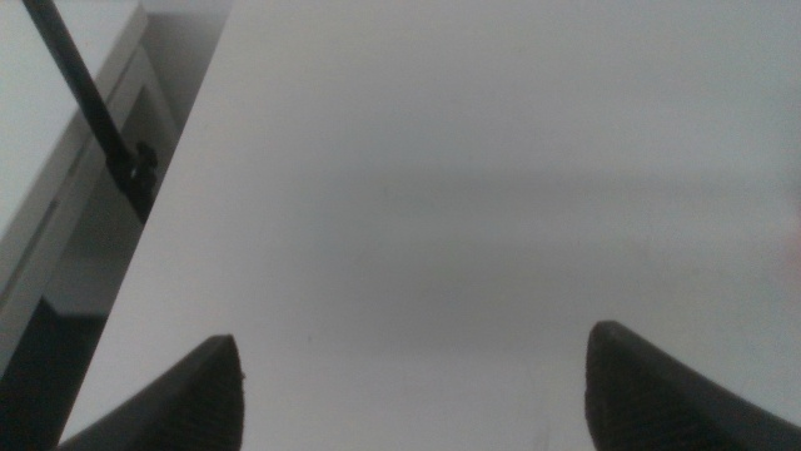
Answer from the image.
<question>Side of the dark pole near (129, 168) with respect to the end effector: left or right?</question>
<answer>Left, I think.</answer>
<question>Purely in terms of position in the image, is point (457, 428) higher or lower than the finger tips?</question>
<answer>In the image, point (457, 428) appears lower than the finger tips.</answer>
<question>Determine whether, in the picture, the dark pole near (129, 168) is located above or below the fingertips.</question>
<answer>The dark pole near (129, 168) appears above the fingertips in the picture.</answer>
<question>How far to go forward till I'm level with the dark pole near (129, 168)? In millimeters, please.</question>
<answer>About 373 millimeters.</answer>
